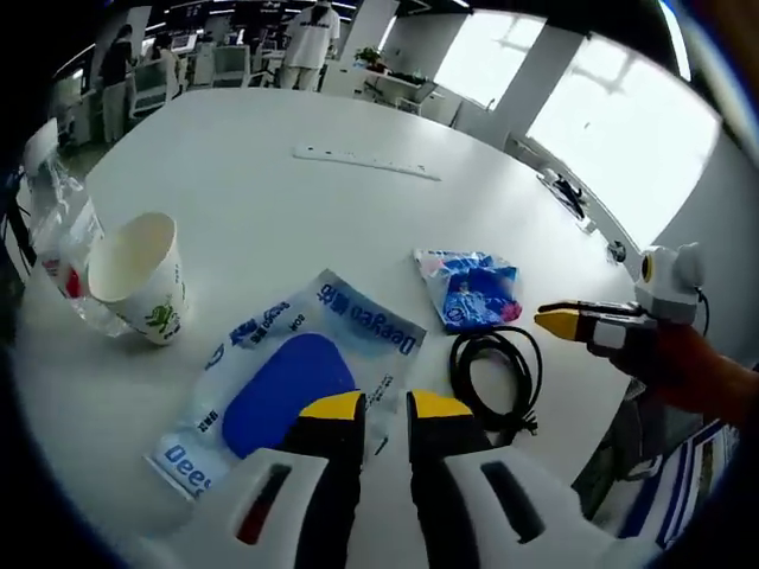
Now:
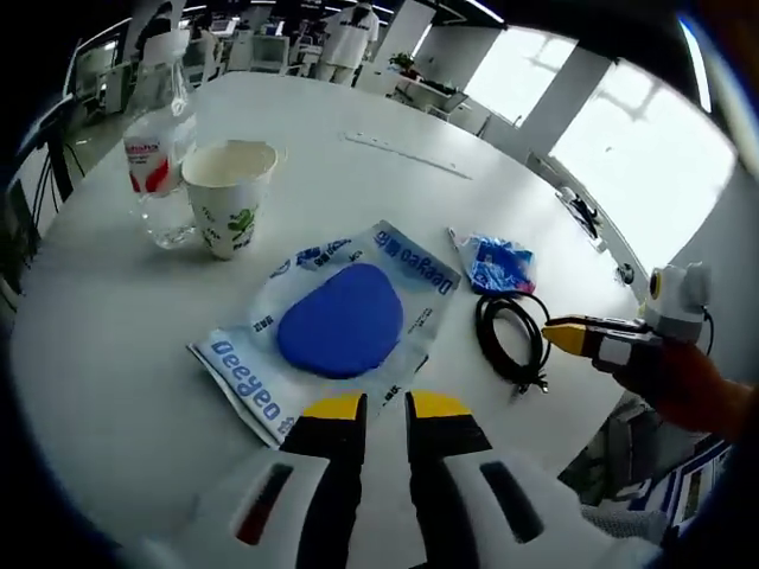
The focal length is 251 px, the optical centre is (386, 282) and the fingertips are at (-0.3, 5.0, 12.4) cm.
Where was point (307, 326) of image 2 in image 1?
[252, 416]
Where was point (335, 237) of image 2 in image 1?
[274, 298]
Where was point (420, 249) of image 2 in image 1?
[372, 304]
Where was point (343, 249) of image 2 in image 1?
[281, 318]
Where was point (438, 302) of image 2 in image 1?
[399, 366]
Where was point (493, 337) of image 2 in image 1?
[471, 389]
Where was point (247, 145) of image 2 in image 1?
[150, 220]
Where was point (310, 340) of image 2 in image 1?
[257, 431]
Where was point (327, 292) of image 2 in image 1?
[270, 373]
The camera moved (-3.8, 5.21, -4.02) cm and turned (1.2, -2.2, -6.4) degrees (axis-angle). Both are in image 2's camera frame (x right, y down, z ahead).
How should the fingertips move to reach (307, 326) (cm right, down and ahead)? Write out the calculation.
In image 1: (252, 416)
Lens distortion: too large to triangulate
Depth by eye ≈ 16.9 cm
Right of the camera ≈ -5.6 cm
Down from the camera ≈ 3.1 cm
From the fingertips = (right, down, depth) − fingertips = (-5.6, 3.1, 16.9) − (-0.3, 5.0, 12.4) = (-5.3, -1.9, 4.5) cm
Between the fingers? no
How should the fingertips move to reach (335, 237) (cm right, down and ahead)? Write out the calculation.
In image 1: (274, 298)
Lens distortion: small
Without the rotation = (274, 298) rotated by (-1.2, 2.2, 6.4) degrees = (284, 291)
Parallax in y = 291 − 237 = 54 px
Pixels from centre = 291 − 282 = 9 px
Depth = (focal length × move down − pixels from centre × move ahead) / parallax = (251 × 5.21 − 9 × (-4.02)) / 54 = (1307.71 − (-36.18)) / 54 = 1343.89 / 54 = 24.9 cm
Right of the camera ≈ -5.3 cm
Down from the camera ≈ -4.6 cm
From the fingertips = (right, down, depth) − fingertips = (-5.3, -4.6, 24.9) − (-0.3, 5.0, 12.4) = (-5.0, -9.6, 12.5) cm
Between the fingers? no
